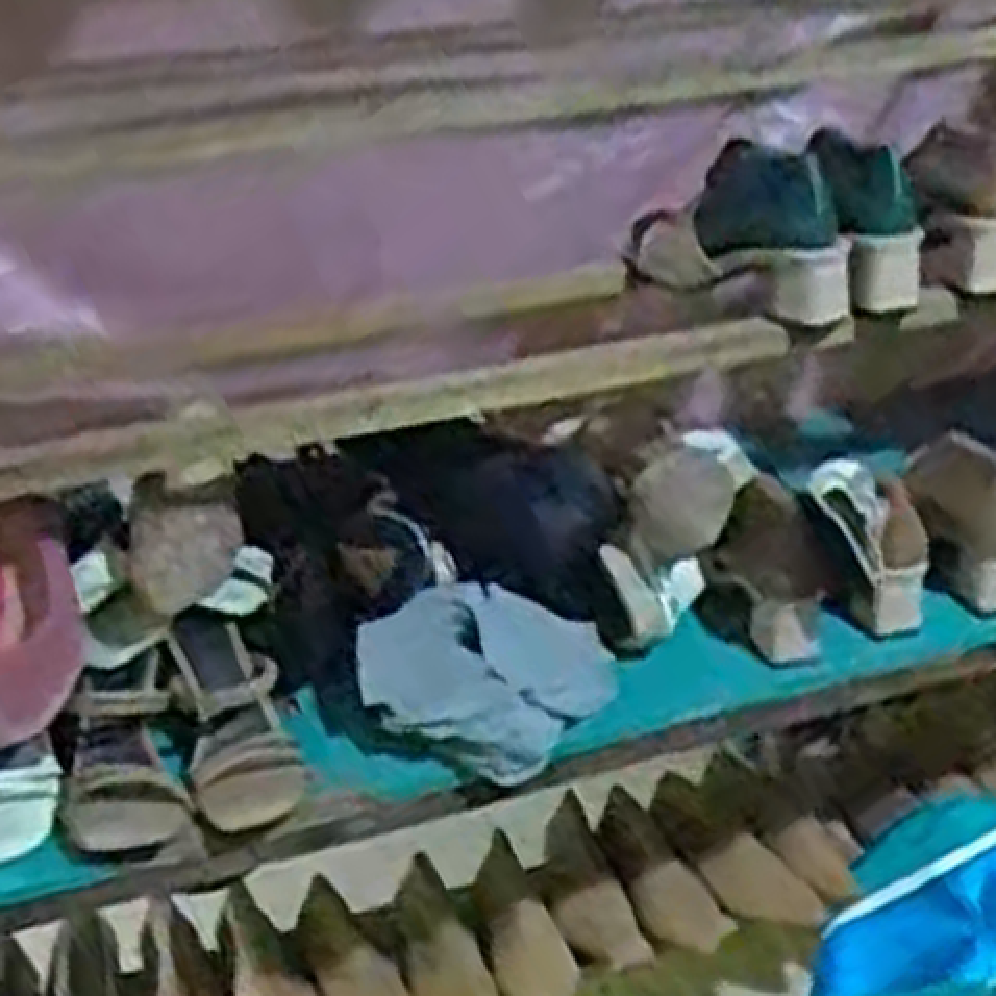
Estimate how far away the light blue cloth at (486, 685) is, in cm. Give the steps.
Edge pixels: (371, 620), (579, 722)
True size ≈ 18.2 cm
Apparent size = √((579 - 371)² + (722 - 620)²) = 232 px
Focal length ≈ 1610 px
Distance from the camera = focal length · true size / apparent size = 1610 · 18.2 / 232 = 126.3 cm
